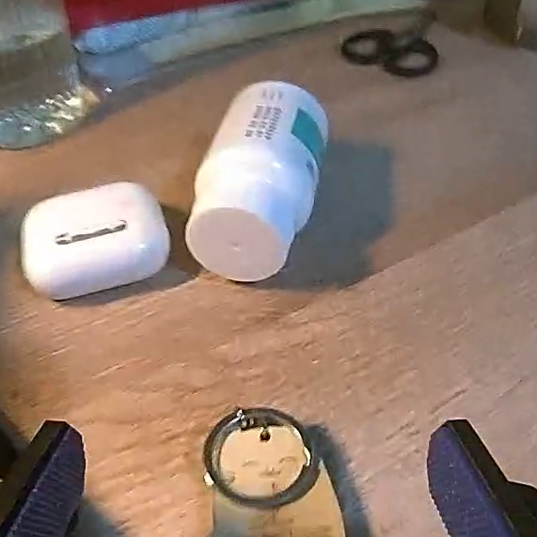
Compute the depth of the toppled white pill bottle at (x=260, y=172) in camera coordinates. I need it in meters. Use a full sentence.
The camera sees the toppled white pill bottle at (x=260, y=172) at a depth of 0.19 m.
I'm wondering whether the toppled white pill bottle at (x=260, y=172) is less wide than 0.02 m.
No
